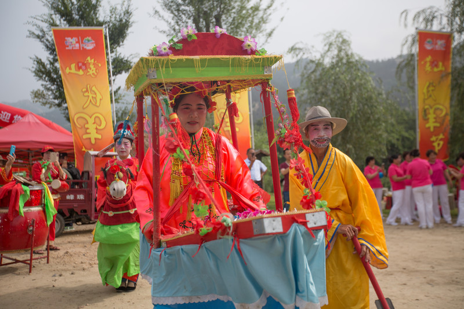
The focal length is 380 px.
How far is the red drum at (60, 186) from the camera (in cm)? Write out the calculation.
Edges: (50, 185), (69, 185)
Physical size ≈ 34.6 cm
Size in pixels = 69 − 50 = 19 px
Depth = focal length × physical size / size in pixels = 380 × 34.6 / 19 = 692.0 cm
